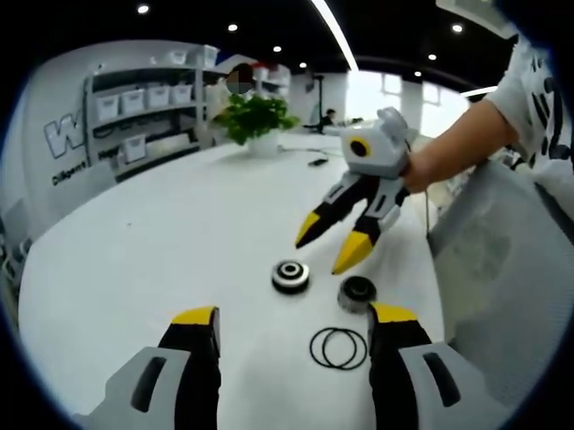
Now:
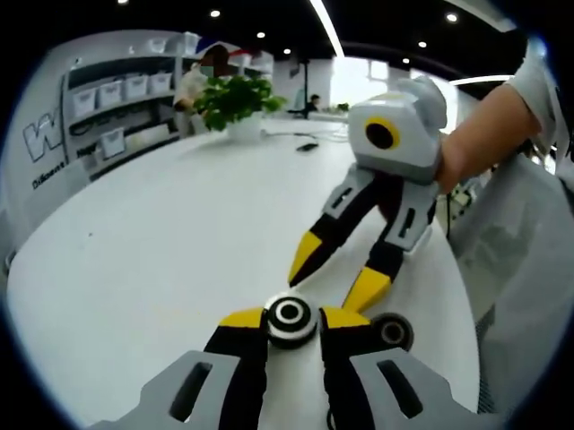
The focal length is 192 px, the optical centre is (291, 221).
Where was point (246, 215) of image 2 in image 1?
[264, 214]
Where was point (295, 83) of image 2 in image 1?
[311, 98]
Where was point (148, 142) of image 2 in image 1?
[169, 150]
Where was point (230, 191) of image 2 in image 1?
[251, 196]
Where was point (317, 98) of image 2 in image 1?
[332, 112]
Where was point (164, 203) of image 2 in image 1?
[197, 203]
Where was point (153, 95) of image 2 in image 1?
[175, 105]
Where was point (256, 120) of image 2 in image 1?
[273, 136]
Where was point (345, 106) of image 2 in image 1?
[359, 120]
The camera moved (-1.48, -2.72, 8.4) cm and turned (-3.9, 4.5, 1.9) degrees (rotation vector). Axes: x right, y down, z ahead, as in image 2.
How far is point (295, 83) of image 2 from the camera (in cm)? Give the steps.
Match in image 1: (311, 98)
Lens distortion: too large to triangulate
Depth ≈ 366.8 cm
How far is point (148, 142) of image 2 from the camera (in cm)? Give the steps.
Match in image 1: (169, 150)
Lens distortion: too large to triangulate
Depth ≈ 170.2 cm
